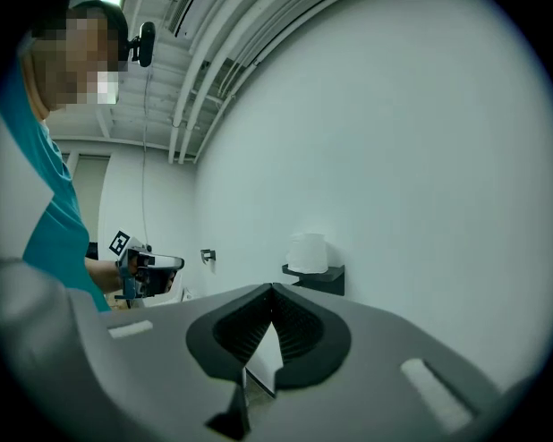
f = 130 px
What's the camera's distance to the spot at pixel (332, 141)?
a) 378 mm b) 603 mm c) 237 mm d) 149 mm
a
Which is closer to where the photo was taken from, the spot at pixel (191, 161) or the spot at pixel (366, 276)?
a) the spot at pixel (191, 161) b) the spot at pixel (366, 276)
b
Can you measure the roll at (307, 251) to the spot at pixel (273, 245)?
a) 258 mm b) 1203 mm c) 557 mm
a
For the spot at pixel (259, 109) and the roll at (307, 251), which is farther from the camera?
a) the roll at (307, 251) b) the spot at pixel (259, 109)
b
